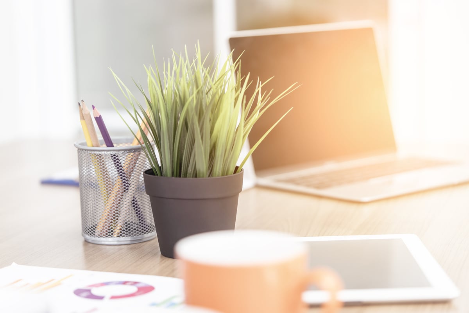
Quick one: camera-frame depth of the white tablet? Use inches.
31.0 inches
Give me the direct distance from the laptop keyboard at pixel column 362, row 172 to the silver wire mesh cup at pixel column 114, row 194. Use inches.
18.4 inches
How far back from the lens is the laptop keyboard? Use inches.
48.5 inches
